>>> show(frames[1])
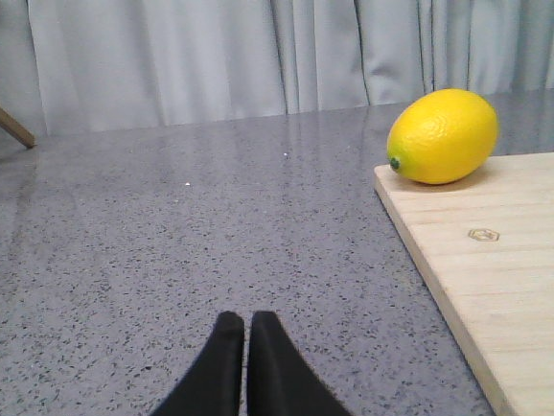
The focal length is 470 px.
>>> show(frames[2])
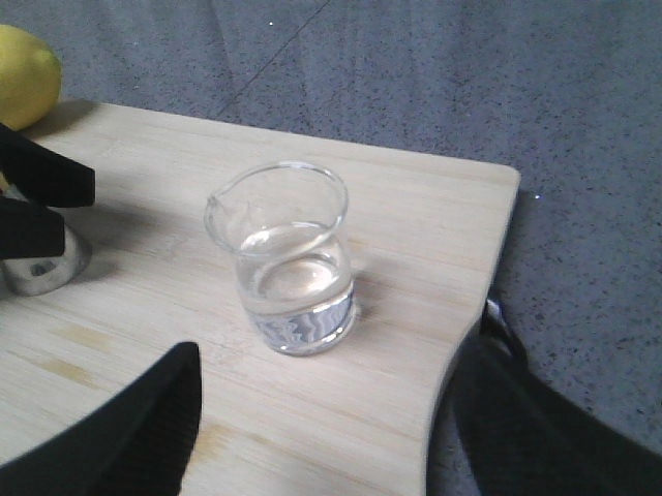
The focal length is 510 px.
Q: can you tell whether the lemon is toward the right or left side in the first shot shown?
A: right
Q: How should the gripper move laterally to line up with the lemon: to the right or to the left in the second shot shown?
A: left
